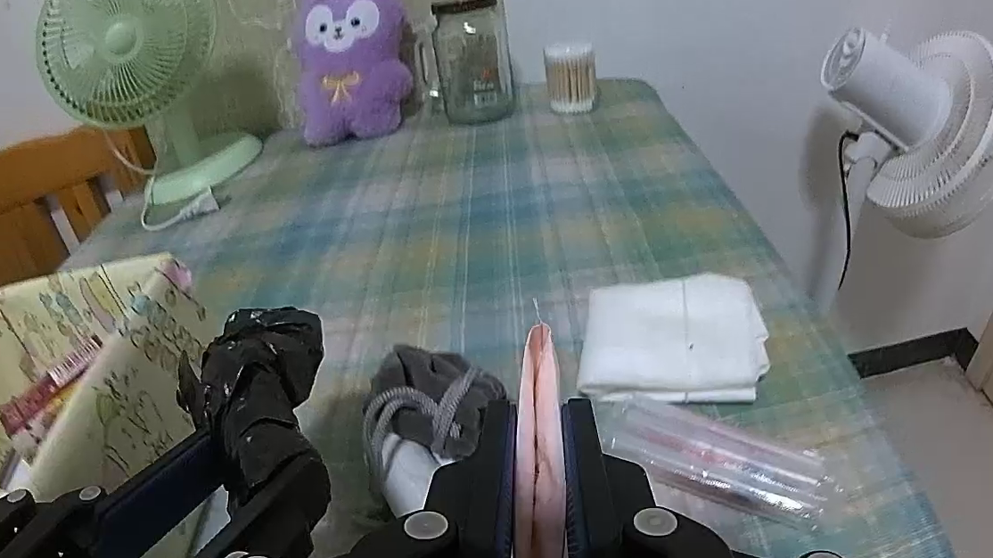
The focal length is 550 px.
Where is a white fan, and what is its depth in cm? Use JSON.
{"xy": [942, 137], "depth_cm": 51.1}
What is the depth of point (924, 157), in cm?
53.6
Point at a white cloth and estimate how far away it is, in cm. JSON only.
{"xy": [690, 339], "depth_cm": 25.8}
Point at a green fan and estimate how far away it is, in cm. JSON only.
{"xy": [130, 16], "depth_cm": 39.9}
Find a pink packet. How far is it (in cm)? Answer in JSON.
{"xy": [537, 435], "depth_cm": 11.1}
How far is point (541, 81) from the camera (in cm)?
69.5
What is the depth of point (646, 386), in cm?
25.3
